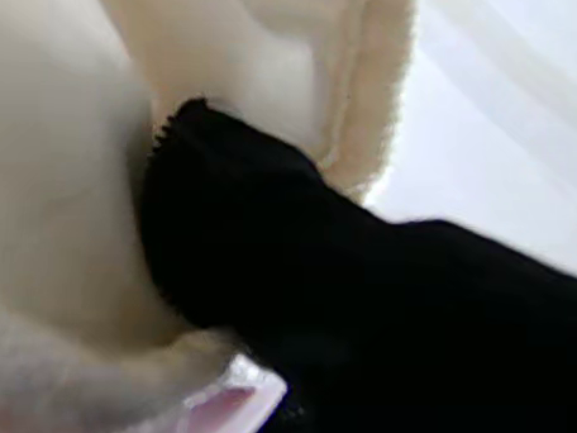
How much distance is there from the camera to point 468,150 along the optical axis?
609mm

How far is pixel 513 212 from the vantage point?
23.46 inches

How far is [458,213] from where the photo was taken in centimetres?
58.5

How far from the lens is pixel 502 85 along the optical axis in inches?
25.31
